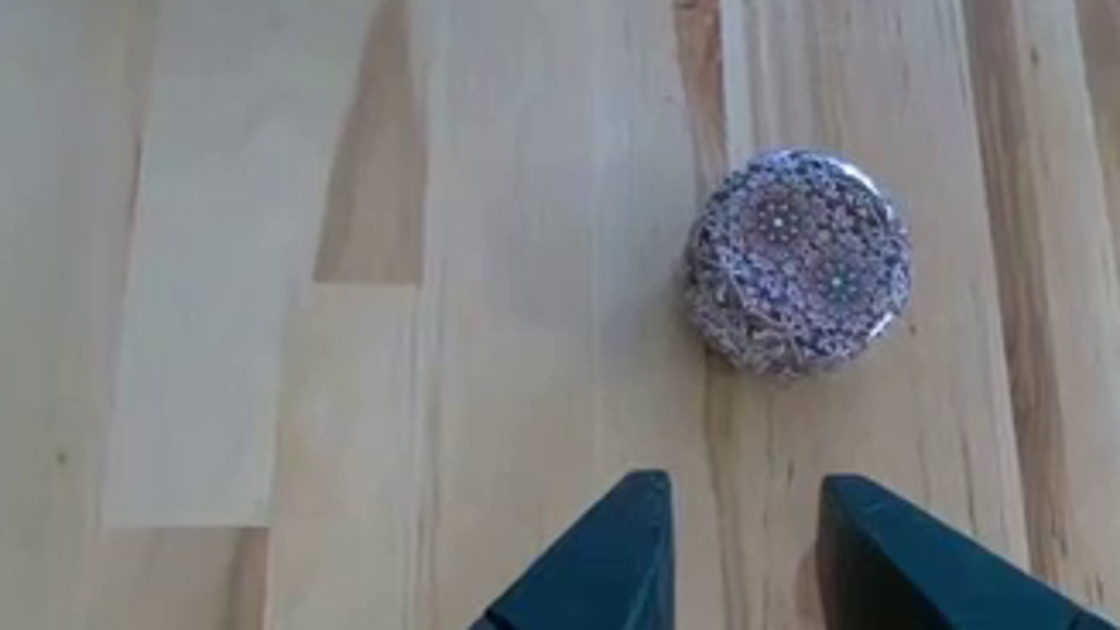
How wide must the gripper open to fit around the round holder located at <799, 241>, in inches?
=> 2.5 in
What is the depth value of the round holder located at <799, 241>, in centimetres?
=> 31.0 cm
